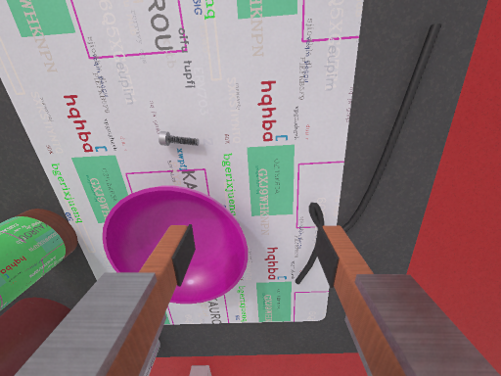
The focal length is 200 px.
Work out how far left or right the bolt near x=177, y=139 is from the claw.
Options: right 62 mm | left 62 mm

left 62 mm

In gripper coordinates, how is the mug near x=26, y=330 offset from the fingertips?
Options: left 244 mm; up 142 mm; forward 22 mm | right 244 mm; up 142 mm; forward 22 mm | right 244 mm; down 142 mm; forward 22 mm | left 244 mm; down 142 mm; forward 22 mm

left 244 mm; down 142 mm; forward 22 mm

Hey, is the point at x=472, y=33 within 100 mm of your fingertips right now?
Options: Yes | No

No

By how much should the gripper move forward to bring its tips level with the bowl near x=152, y=219?
Options: 53 mm | 79 mm

53 mm

